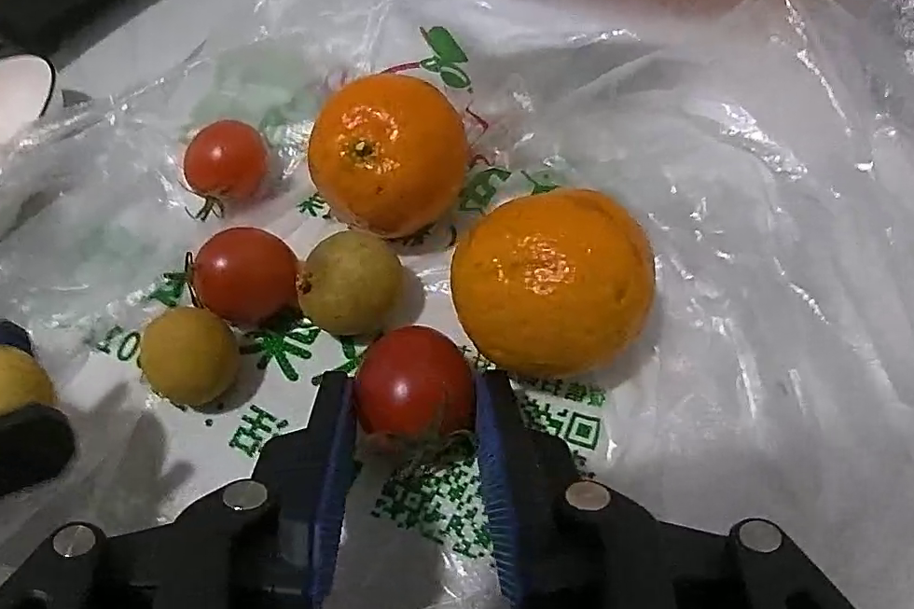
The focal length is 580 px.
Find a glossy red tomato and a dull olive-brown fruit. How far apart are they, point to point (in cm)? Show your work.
Glossy red tomato: pixel (410, 380), depth ≈ 11.1 cm
Dull olive-brown fruit: pixel (350, 282), depth ≈ 13.4 cm
Difference in the image plane ≈ 2.3 cm
Depth difference = 13.4 - 11.1 = 2.3 cm
Straight-line distance = √(difference in the image plane² + depth difference²) = √(2.3² + 2.3²) = 3.3 cm
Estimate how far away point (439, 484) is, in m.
0.120
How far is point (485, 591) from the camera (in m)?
0.102
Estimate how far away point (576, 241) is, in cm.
10.9
